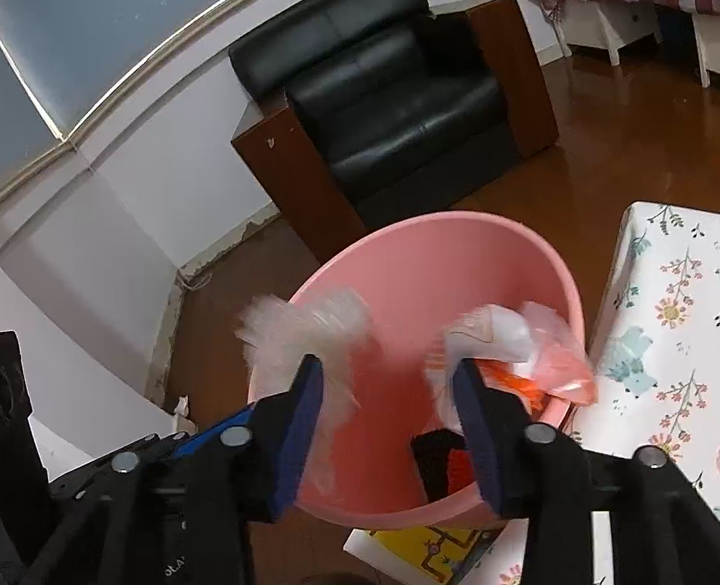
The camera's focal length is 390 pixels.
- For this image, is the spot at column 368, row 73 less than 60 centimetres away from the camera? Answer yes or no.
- No
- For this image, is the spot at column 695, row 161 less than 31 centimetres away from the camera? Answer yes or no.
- No
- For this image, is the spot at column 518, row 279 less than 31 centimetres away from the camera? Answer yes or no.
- Yes
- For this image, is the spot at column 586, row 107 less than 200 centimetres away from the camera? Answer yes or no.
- Yes
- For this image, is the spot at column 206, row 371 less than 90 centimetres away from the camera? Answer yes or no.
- No
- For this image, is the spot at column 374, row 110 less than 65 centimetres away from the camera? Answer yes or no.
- No
